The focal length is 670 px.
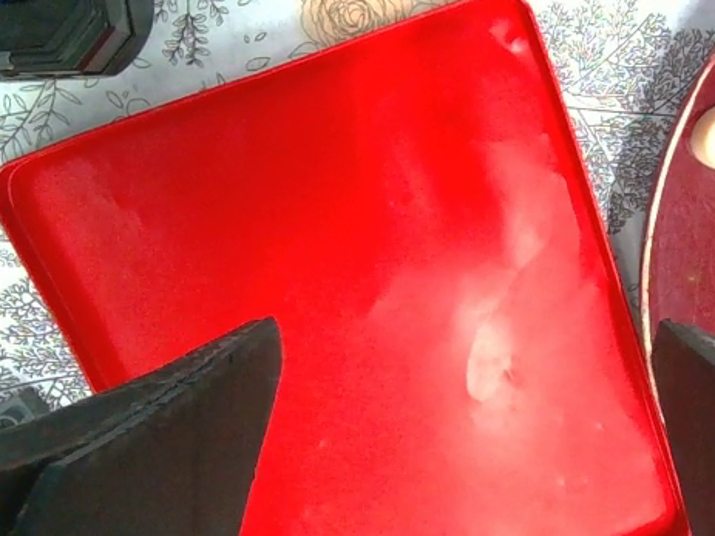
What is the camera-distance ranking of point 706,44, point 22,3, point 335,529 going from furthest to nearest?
1. point 335,529
2. point 706,44
3. point 22,3

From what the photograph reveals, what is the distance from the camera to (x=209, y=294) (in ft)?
0.87

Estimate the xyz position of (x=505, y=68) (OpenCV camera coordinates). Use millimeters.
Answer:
(55, -74, 240)

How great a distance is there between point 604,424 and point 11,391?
0.23m

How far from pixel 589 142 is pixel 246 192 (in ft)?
0.43

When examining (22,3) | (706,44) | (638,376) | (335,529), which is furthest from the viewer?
(335,529)

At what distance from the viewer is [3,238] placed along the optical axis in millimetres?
266

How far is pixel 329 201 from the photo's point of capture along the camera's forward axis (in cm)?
25.5

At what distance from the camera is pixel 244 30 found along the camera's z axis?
243mm

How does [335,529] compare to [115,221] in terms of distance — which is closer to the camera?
[115,221]

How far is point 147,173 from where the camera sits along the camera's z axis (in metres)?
0.26

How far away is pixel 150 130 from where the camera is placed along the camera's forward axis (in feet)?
0.83

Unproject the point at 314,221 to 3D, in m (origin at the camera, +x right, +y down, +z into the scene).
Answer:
(-0.015, -0.018, 0.257)

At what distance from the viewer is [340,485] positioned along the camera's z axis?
0.928ft

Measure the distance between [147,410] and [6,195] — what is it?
0.19m

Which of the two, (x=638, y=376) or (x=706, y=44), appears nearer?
(x=706, y=44)

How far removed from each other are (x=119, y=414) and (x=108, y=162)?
0.18 metres

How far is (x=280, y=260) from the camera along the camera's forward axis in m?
0.26

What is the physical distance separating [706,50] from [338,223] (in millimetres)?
156

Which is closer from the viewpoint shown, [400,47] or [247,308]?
[400,47]

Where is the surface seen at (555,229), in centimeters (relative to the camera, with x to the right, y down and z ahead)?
(7.8, -1.5, 25.3)

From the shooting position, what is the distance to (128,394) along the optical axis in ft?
0.35
